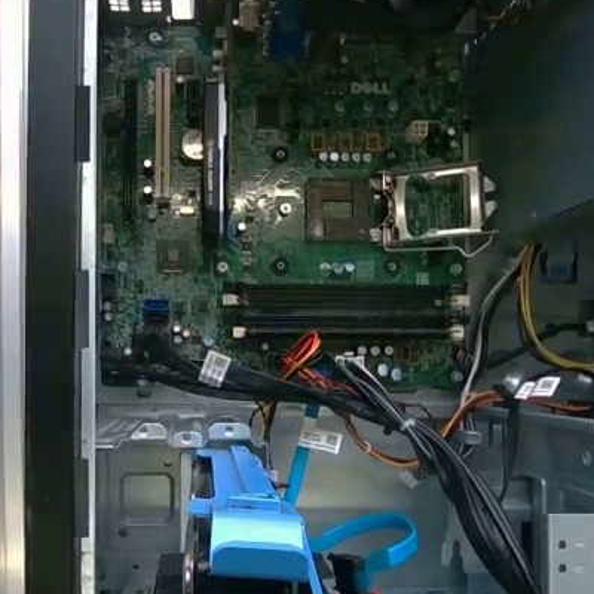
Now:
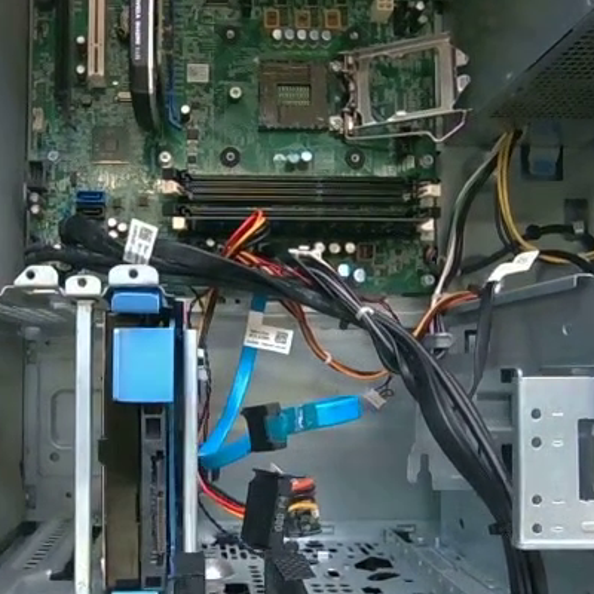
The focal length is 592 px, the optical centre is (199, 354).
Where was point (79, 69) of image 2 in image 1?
[146, 189]
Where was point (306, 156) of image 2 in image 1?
[349, 265]
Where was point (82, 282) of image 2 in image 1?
[186, 437]
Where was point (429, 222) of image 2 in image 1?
[459, 327]
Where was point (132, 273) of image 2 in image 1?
[229, 429]
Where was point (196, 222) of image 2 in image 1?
[255, 333]
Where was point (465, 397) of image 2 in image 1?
[495, 501]
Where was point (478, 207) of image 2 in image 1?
[502, 308]
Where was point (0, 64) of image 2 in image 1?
hidden
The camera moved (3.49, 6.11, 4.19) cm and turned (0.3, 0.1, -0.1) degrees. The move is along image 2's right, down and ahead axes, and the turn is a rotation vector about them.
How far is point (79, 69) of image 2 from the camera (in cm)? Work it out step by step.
Match in image 1: (146, 189)
Lens distortion: small
Corrected for the turn = (146, 189) rotated by (-0.3, -0.1, 0.1) degrees = (145, 192)
Parallax in y = 192 - 69 = 123 px
Pixels from centre = 192 - 354 = -162 px
Depth = (focal length * move down - pixels from centre * move ahead) / parallax = (592 * 6.11 - (-162) * 4.19) / 123 = (3617.12 - (-678.78)) / 123 = 4295.9 / 123 = 34.9 cm
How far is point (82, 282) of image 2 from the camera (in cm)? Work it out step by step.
Match in image 1: (186, 437)
Lens distortion: small
Corrected for the turn = (186, 437) rotated by (-0.3, -0.1, 0.1) degrees = (185, 440)
Parallax in y = 440 - 282 = 158 px
Pixels from centre = 440 - 354 = 86 px
Depth = (focal length * move down - pixels from centre * move ahead) / parallax = (592 * 6.11 - 86 * 4.19) / 158 = (3617.12 - 360.34) / 158 = 3256.78 / 158 = 20.6 cm
